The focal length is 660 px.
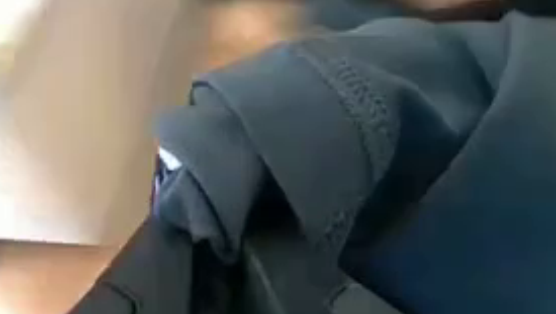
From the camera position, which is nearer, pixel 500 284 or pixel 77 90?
pixel 500 284

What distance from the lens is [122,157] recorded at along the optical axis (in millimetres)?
561

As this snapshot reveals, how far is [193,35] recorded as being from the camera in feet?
2.218

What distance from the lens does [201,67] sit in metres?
0.637

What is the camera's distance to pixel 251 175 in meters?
0.097

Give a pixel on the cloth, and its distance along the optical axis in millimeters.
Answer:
(508, 187), 124 millimeters

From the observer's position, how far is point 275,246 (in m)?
0.088

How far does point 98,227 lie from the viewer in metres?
0.522

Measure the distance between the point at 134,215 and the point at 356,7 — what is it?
26.7 centimetres

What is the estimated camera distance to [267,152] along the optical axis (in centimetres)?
9.7

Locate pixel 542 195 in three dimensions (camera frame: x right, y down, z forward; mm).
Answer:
(45, 6, 126)

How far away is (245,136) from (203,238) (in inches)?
0.72

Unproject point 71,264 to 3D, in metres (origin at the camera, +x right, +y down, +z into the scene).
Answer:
(-0.169, 0.089, 0.524)

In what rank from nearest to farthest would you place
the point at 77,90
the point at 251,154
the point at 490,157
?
the point at 251,154 → the point at 490,157 → the point at 77,90

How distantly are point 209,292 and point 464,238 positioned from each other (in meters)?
0.053

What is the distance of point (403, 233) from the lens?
0.408 ft

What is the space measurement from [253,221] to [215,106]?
0.064 feet

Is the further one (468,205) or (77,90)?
(77,90)
